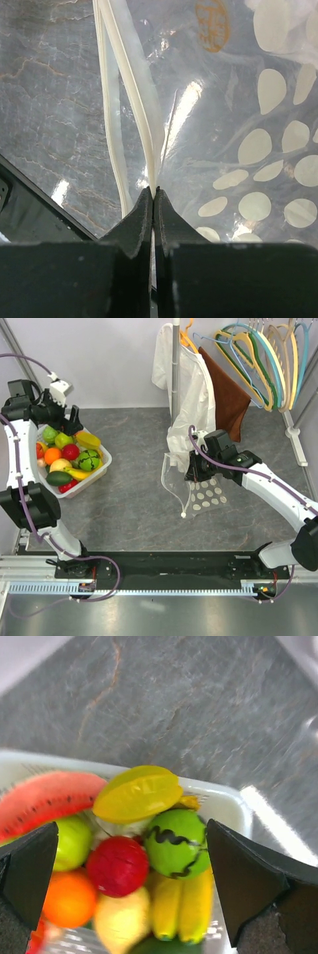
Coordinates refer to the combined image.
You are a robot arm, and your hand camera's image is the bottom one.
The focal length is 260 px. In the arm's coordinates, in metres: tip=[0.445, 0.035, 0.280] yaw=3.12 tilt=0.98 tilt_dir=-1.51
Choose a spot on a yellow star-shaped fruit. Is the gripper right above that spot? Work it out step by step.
Yellow star-shaped fruit: at (137, 793)
Going straight down, the gripper lands at: (149, 824)
Error right in the image ≈ -0.009 m
Error up in the image ≈ 0.032 m
Image right, in the arm's axes = (cos(yaw), sin(yaw)) = (cos(3.12), sin(3.12)) = (-1.000, 0.022)
Image up, in the arm's axes = (-sin(yaw), cos(yaw)) = (-0.022, -1.000)
Move = error right × image right + error up × image up = -0.009 × (-1.000, 0.022) + 0.032 × (-0.022, -1.000) = (0.008, -0.032) m
Target = tip + move = (0.445, 0.035) + (0.008, -0.032) = (0.453, 0.003) m
Distance to move = √(0.008² + (-0.032)²) = 0.033 m
Lined up (within 0.02 m)? 0.033 ≥ 0.02, so no
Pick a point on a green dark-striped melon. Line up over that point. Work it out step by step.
Green dark-striped melon: at (178, 842)
Going straight down, the gripper lands at: (149, 824)
Error right in the image ≈ 0.032 m
Error up in the image ≈ -0.019 m
Image right, in the arm's axes = (cos(yaw), sin(yaw)) = (cos(3.12), sin(3.12)) = (-1.000, 0.022)
Image up, in the arm's axes = (-sin(yaw), cos(yaw)) = (-0.022, -1.000)
Move = error right × image right + error up × image up = 0.032 × (-1.000, 0.022) + (-0.019) × (-0.022, -1.000) = (-0.032, 0.020) m
Target = tip + move = (0.445, 0.035) + (-0.032, 0.020) = (0.413, 0.055) m
Distance to move = √((-0.032)² + 0.020²) = 0.038 m
Lined up before moving (within 0.02 m)? 0.038 ≥ 0.02, so no
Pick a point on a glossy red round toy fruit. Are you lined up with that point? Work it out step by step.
Glossy red round toy fruit: at (117, 865)
Going straight down, the gripper lands at: (149, 824)
Error right in the image ≈ -0.030 m
Error up in the image ≈ -0.041 m
Image right, in the arm's axes = (cos(yaw), sin(yaw)) = (cos(3.12), sin(3.12)) = (-1.000, 0.022)
Image up, in the arm's axes = (-sin(yaw), cos(yaw)) = (-0.022, -1.000)
Move = error right × image right + error up × image up = -0.030 × (-1.000, 0.022) + (-0.041) × (-0.022, -1.000) = (0.031, 0.040) m
Target = tip + move = (0.445, 0.035) + (0.031, 0.040) = (0.476, 0.075) m
Distance to move = √(0.031² + 0.040²) = 0.051 m
Lined up (within 0.02 m)? 0.051 ≥ 0.02, so no
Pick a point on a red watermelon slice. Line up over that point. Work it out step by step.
Red watermelon slice: at (41, 803)
Going straight down, the gripper lands at: (149, 824)
Error right in the image ≈ -0.120 m
Error up in the image ≈ 0.025 m
Image right, in the arm's axes = (cos(yaw), sin(yaw)) = (cos(3.12), sin(3.12)) = (-1.000, 0.022)
Image up, in the arm's axes = (-sin(yaw), cos(yaw)) = (-0.022, -1.000)
Move = error right × image right + error up × image up = -0.120 × (-1.000, 0.022) + 0.025 × (-0.022, -1.000) = (0.119, -0.028) m
Target = tip + move = (0.445, 0.035) + (0.119, -0.028) = (0.564, 0.007) m
Distance to move = √(0.119² + (-0.028)²) = 0.122 m
Lined up before moving (within 0.02 m)? 0.122 ≥ 0.02, so no
